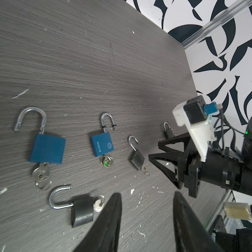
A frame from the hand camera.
Q1. Where does the smallest padlock at (167, 131) sit, left or right, with respect to the gripper? Reply in plain English.
A1. Going by the photo, right.

Q2. If the end effector travels 50 cm straight along where it's pointed, does it stop short of the smallest padlock at (167, 131)?
A2. no

